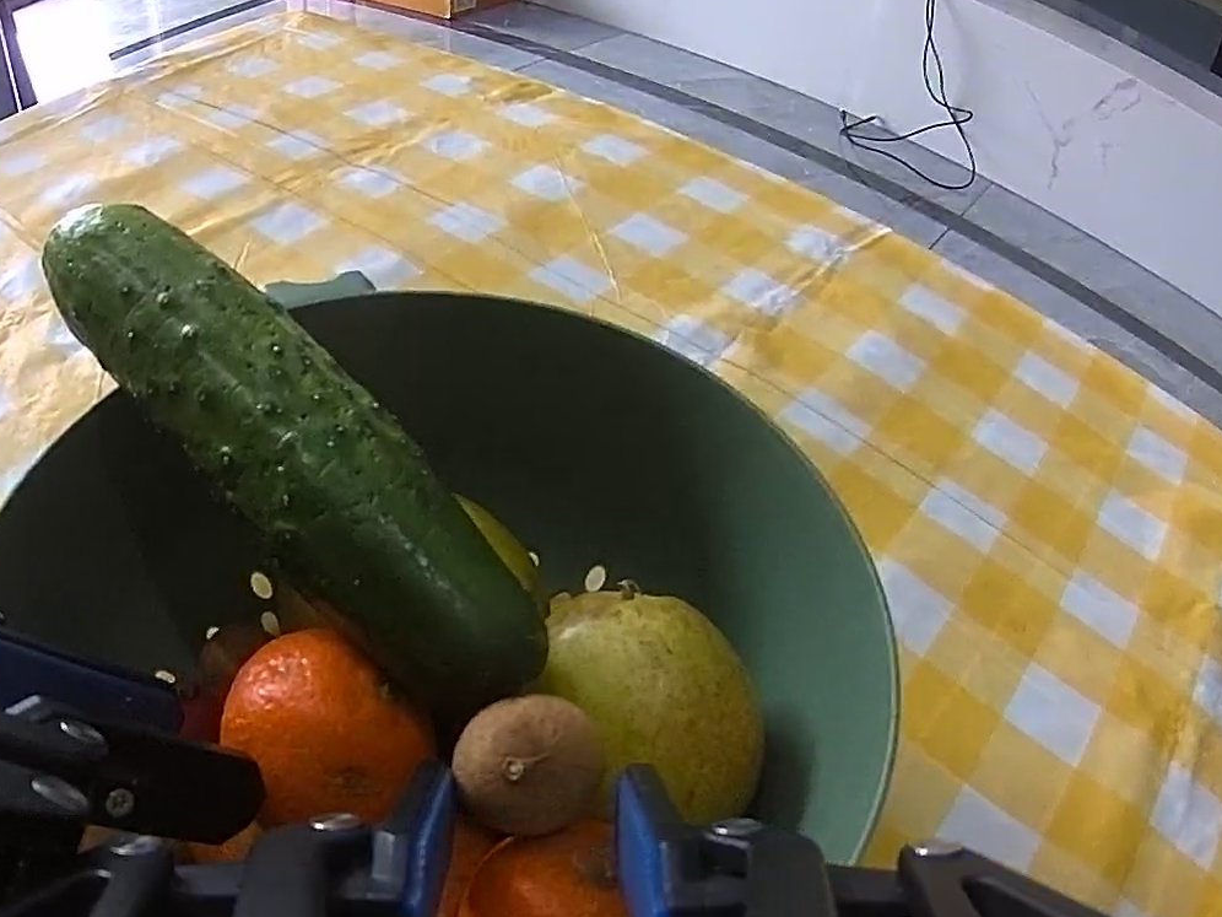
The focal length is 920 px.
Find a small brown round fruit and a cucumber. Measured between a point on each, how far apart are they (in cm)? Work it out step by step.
Small brown round fruit: at (526, 762), depth ≈ 15.7 cm
Cucumber: at (350, 508), depth ≈ 17.0 cm
Offset in the image plane ≈ 5.6 cm
Depth offset = 17.0 - 15.7 = 1.3 cm
Distance = √(offset in the image plane² + depth offset²) = √(5.6² + 1.3²) = 5.7 cm
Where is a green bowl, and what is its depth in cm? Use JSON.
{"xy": [609, 453], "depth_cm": 24.5}
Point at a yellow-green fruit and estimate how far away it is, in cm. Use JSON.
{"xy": [643, 663], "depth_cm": 18.7}
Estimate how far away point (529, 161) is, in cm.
44.6
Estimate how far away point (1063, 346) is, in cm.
38.4
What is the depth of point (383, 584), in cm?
17.0
